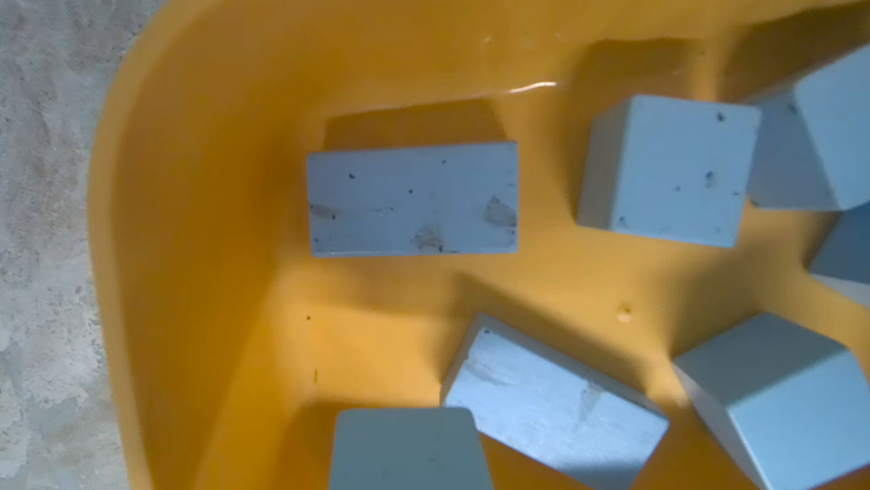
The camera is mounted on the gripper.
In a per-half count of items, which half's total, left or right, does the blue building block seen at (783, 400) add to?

right

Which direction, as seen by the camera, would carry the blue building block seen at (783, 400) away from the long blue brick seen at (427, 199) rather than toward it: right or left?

right

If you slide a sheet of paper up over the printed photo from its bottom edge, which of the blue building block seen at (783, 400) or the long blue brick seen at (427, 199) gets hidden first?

the blue building block

